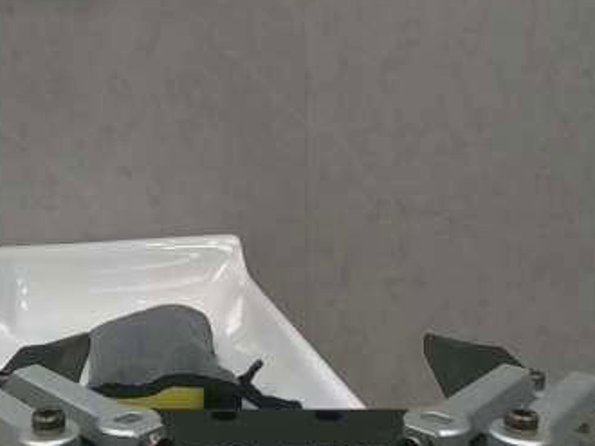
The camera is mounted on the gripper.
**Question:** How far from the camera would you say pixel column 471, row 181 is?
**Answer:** 31.6 inches.

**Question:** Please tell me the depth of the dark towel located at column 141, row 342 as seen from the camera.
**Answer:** 19.0 inches.

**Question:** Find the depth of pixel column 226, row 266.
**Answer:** 26.9 inches.

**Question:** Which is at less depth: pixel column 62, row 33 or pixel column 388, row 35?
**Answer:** Pixel column 62, row 33.

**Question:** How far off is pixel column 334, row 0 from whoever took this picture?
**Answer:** 28.5 inches.

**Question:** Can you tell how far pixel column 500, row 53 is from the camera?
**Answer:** 31.0 inches.

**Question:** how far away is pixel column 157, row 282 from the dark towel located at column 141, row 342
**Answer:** 7.7 inches.

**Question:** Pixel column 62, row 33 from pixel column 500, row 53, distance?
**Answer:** 18.4 inches.

